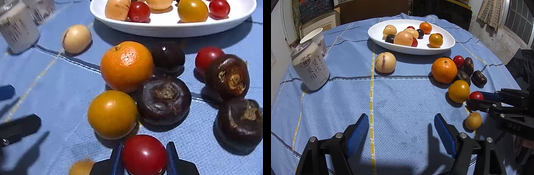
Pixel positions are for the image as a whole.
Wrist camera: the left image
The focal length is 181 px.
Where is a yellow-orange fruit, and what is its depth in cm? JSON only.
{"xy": [112, 114], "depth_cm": 11.7}
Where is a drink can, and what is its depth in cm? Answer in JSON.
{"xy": [17, 28], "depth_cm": 22.9}
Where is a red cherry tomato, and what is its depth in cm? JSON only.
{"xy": [144, 156], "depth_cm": 10.6}
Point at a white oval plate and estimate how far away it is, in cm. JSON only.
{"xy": [246, 15], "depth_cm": 16.6}
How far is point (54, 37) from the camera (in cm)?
26.8
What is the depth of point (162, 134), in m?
0.14
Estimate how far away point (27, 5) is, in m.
0.28
